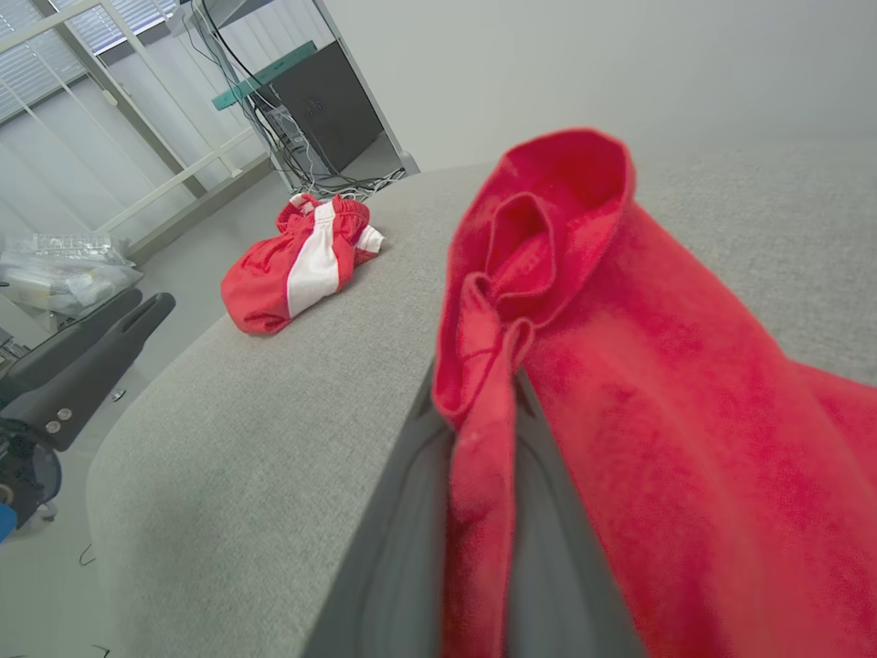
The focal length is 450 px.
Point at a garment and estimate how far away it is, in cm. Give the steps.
Pixel: (295, 268)
Endpoints: (234, 323), (359, 201)
Size in the image = √((359 − 234)² + (323 − 201)²) = 175 px
Actual size ≈ 14.7 cm
Depth = focal length × actual size / size in the image = 450 × 14.7 / 175 = 37.8 cm
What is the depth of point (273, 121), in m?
1.836
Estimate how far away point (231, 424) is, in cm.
30.4
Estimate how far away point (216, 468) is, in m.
0.280
